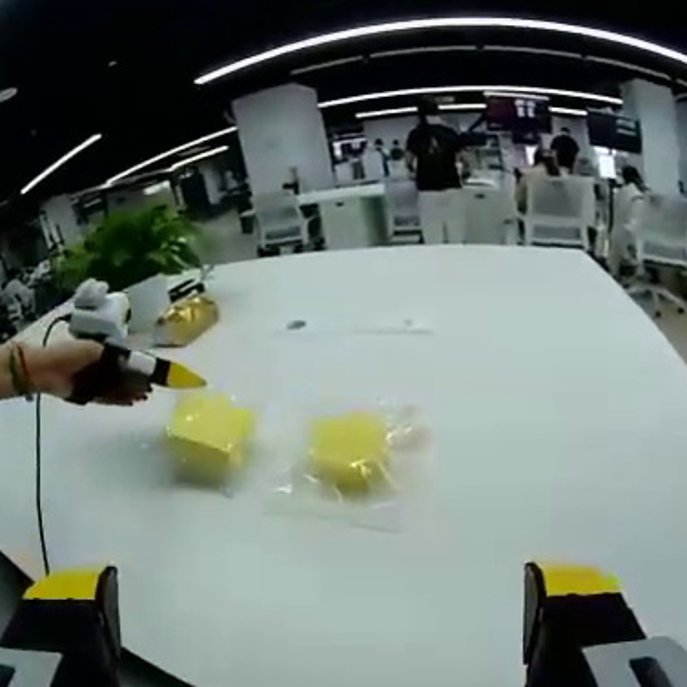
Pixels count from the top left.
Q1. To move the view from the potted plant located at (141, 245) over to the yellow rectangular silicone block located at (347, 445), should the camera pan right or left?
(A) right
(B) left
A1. (A)

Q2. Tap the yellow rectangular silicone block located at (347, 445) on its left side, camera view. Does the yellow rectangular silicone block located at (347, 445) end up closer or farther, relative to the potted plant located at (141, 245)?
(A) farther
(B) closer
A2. (A)

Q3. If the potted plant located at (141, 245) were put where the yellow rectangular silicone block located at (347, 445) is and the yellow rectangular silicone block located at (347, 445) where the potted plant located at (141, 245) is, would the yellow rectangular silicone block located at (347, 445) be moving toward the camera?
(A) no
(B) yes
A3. (A)

